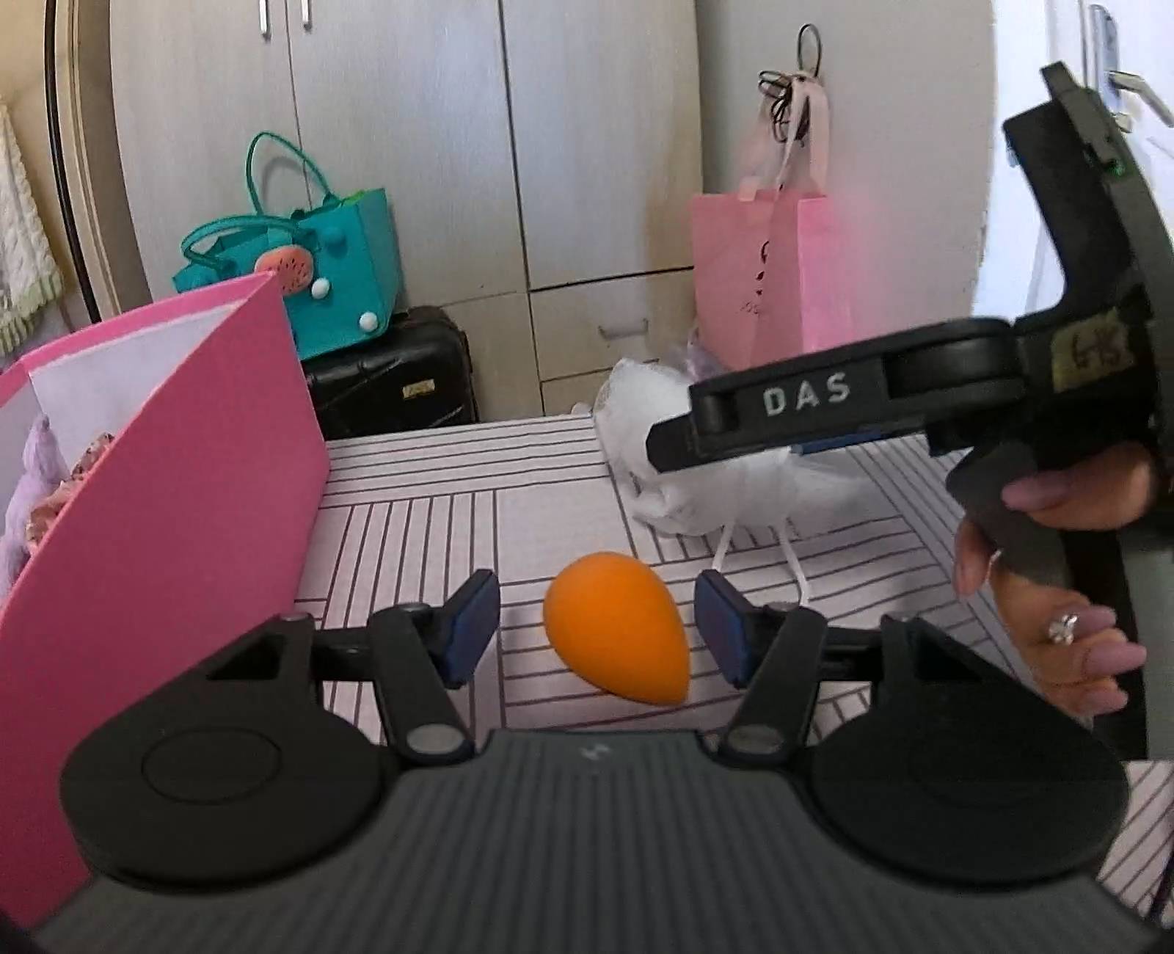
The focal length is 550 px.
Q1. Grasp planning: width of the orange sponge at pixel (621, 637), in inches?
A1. 1.5

